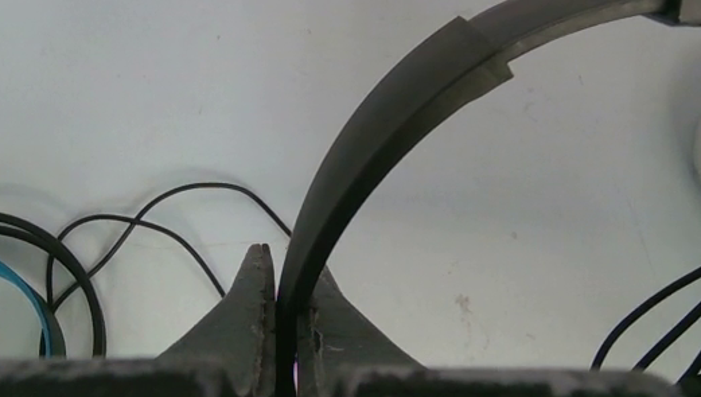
I want to know how far the point at (x=49, y=167) is from the camera. (in m)
Roughly 0.402 m.
Find the bulkier black headset and give the pixel.
(x=397, y=108)
Does the camera see the point at (x=643, y=393) from a shorter distance than the point at (x=672, y=350)? (Y/N)
Y.
